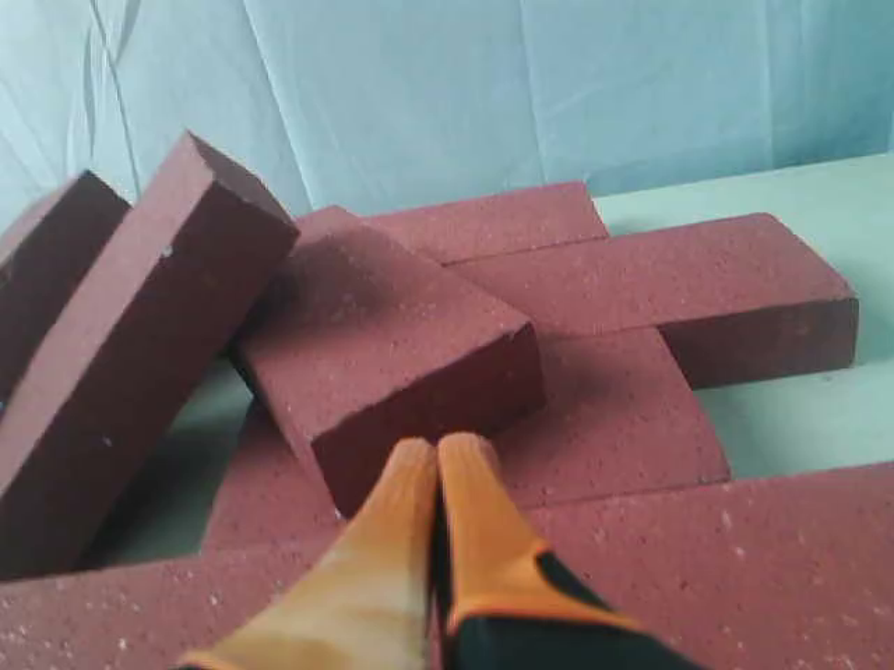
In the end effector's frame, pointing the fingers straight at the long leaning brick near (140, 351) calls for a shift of 14.2 cm left and 6.4 cm down.
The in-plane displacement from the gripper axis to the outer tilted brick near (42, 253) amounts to 25.6 cm left and 5.3 cm down.
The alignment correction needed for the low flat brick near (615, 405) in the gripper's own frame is 8.6 cm right and 9.1 cm down.
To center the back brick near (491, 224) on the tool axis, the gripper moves 4.2 cm right and 5.7 cm down.
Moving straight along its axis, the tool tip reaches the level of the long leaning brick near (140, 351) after 20.3 cm.
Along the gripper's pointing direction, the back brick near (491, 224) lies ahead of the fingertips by 42.8 cm.
